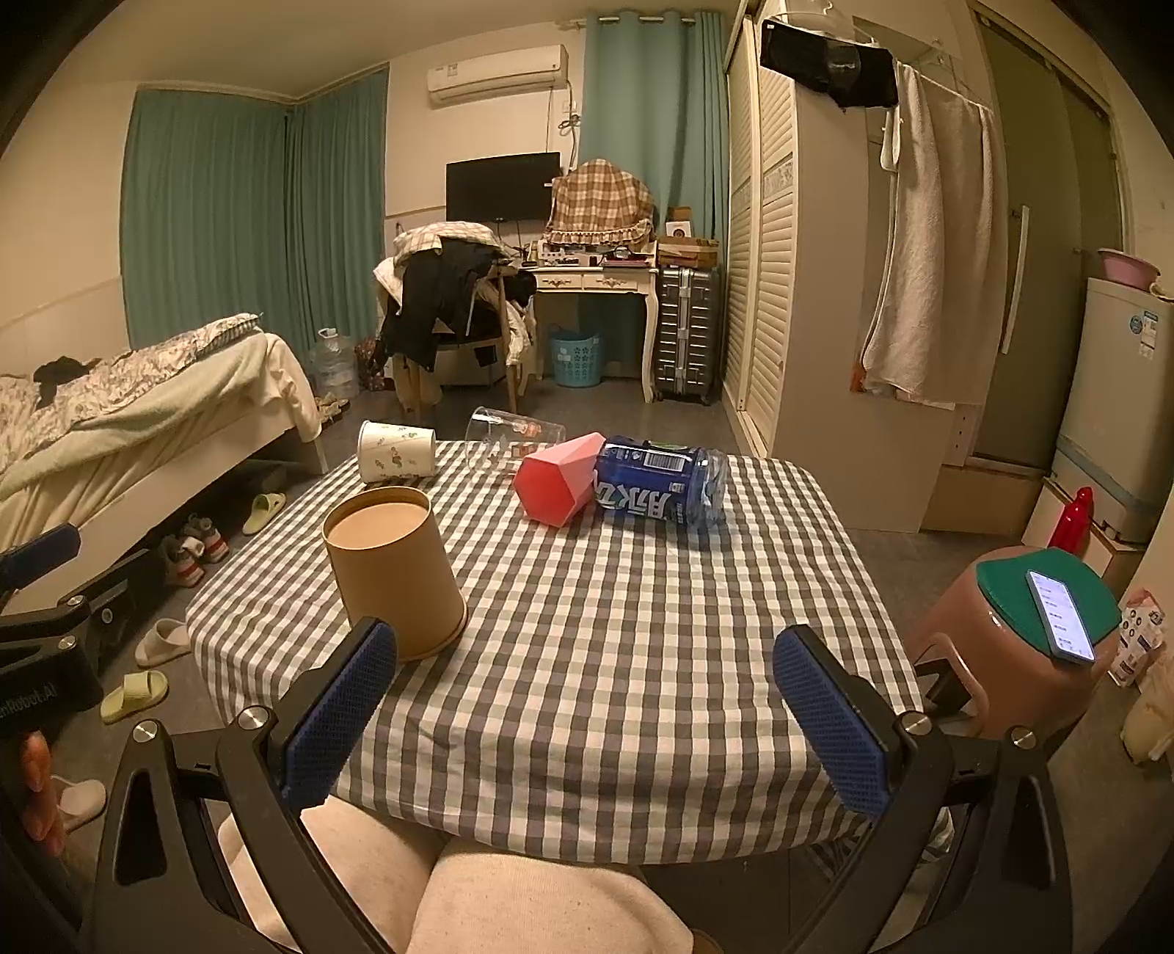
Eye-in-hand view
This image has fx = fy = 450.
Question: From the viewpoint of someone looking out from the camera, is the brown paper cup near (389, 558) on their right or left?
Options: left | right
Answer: left

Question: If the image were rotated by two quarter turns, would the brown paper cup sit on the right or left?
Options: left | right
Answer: right

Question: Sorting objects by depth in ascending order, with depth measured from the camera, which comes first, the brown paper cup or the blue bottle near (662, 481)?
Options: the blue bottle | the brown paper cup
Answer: the brown paper cup

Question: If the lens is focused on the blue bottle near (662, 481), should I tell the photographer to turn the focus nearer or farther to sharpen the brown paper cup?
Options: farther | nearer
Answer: nearer

